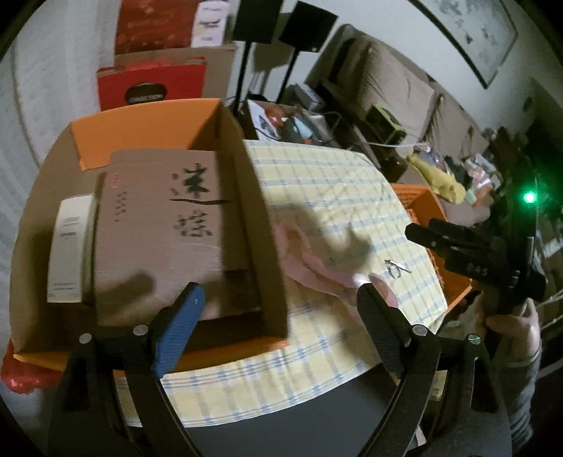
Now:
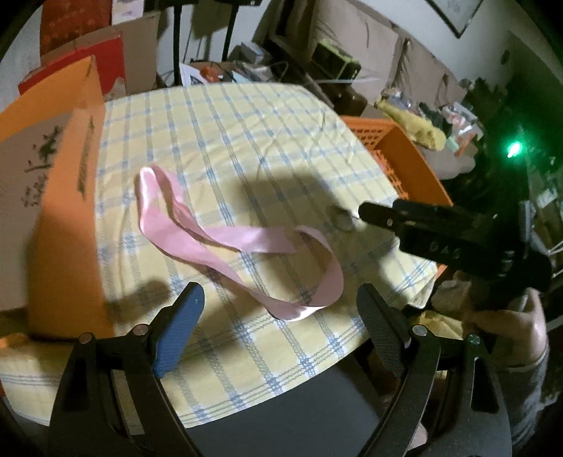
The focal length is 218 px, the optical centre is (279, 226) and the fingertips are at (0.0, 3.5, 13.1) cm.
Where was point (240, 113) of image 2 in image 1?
[329, 179]
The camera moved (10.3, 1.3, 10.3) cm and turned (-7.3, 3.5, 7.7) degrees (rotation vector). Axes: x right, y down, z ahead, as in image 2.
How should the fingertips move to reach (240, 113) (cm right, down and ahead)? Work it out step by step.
Same point in image 1: (329, 179)
Lens distortion: too large to triangulate
Depth by eye ≈ 26.1 cm
Right of the camera ≈ -5.3 cm
Down from the camera ≈ -15.3 cm
Offset = (right, down, depth) − fingertips = (-5.3, -15.3, 26.1) − (0.0, 3.5, 13.1) = (-5.3, -18.8, 13.0) cm
Between the fingers? no
